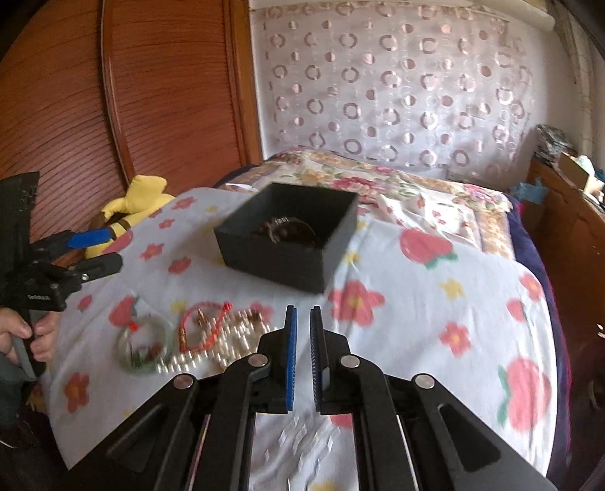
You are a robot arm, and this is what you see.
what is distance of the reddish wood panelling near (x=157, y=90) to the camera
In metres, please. 0.691 m
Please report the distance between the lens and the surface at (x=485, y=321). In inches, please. 7.3 in
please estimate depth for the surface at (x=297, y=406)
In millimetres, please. 151 mm
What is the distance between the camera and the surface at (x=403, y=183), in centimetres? 108.9 cm
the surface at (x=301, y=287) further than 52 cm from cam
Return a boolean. false
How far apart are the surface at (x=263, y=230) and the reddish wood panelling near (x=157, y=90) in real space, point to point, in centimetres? 90.7 cm
